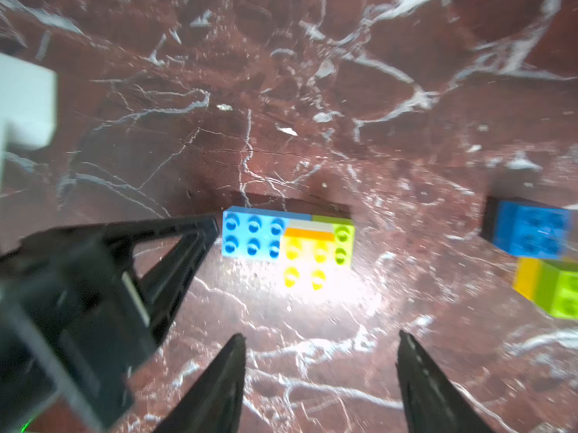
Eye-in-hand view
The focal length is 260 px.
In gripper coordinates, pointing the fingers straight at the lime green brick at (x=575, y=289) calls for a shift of 0.171 m right and 0.042 m down.
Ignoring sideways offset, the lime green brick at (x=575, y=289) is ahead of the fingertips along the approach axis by 0.070 m.
